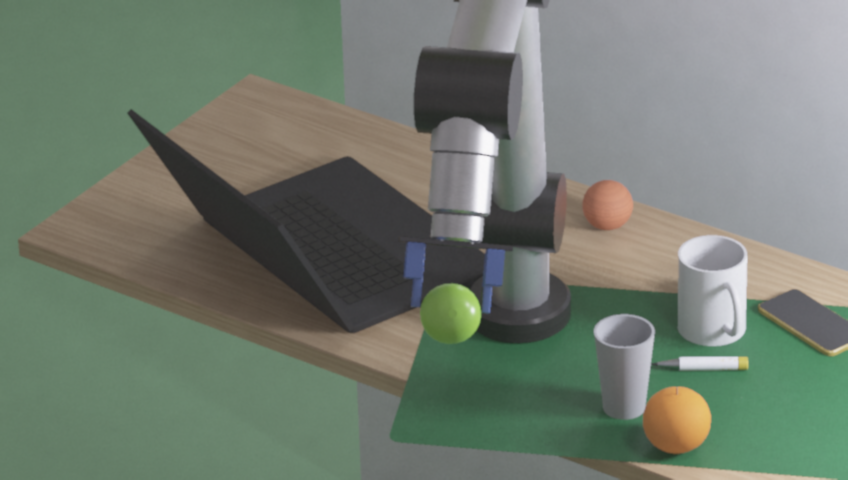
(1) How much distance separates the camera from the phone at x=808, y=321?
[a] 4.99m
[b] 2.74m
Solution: a
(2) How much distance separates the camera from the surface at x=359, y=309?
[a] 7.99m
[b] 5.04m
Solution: b
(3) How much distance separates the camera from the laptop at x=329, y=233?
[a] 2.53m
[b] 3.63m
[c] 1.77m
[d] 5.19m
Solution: d
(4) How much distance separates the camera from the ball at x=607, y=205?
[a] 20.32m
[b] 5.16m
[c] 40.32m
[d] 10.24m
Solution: b
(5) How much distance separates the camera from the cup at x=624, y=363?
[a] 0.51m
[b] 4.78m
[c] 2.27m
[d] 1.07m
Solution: b
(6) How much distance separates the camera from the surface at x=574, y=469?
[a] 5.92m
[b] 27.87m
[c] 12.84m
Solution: a
